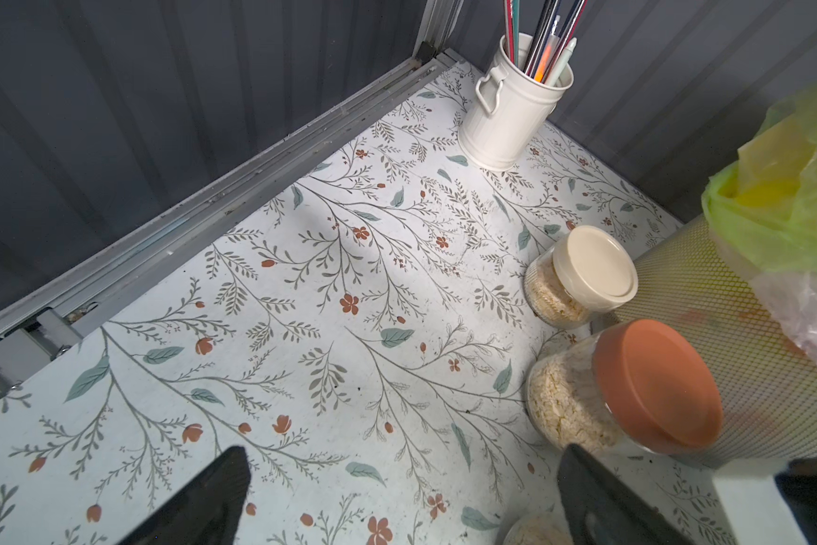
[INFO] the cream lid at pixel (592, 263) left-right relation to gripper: Right.
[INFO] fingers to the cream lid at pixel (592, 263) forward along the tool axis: 20.9 cm.
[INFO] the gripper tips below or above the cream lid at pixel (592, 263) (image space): Below.
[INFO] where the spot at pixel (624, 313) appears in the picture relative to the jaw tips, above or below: Above.
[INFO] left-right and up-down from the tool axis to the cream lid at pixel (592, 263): Right: 17.8 cm, down: 3.1 cm.
